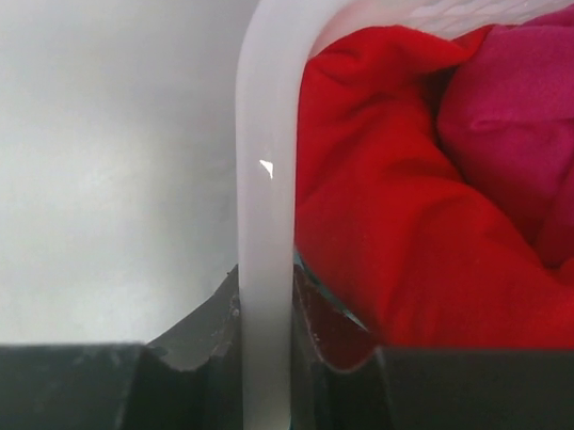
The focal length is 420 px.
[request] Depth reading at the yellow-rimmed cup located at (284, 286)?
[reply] Not in the image.
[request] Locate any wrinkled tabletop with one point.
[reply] Not in this picture.
